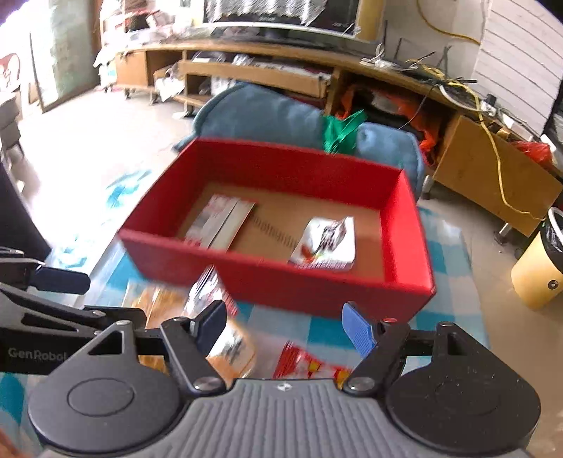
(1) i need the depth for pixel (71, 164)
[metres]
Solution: 0.856 metres
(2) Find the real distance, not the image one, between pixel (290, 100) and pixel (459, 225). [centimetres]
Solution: 73.1 centimetres
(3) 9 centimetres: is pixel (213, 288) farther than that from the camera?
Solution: yep
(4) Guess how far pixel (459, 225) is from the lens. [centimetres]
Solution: 77.9 centimetres
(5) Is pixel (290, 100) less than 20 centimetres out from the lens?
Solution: nope
